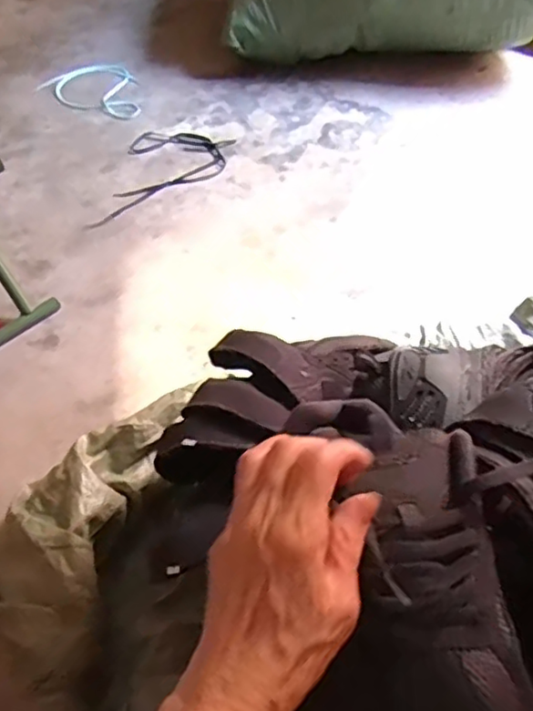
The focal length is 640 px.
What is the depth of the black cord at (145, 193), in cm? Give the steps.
Endpoints: (89, 226), (225, 167)
True size ≈ 29.6 cm
Apparent size = √((225 - 89)² + (226 - 167)²) = 148 px
Depth = focal length × true size / apparent size = 640 × 29.6 / 148 = 128.0 cm
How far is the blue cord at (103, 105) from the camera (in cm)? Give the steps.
Endpoints: (37, 87), (140, 110)
True size ≈ 24.6 cm
Apparent size = √((140 - 37)² + (110 - 87)²) = 106 px
Depth = focal length × true size / apparent size = 640 × 24.6 / 106 = 148.5 cm
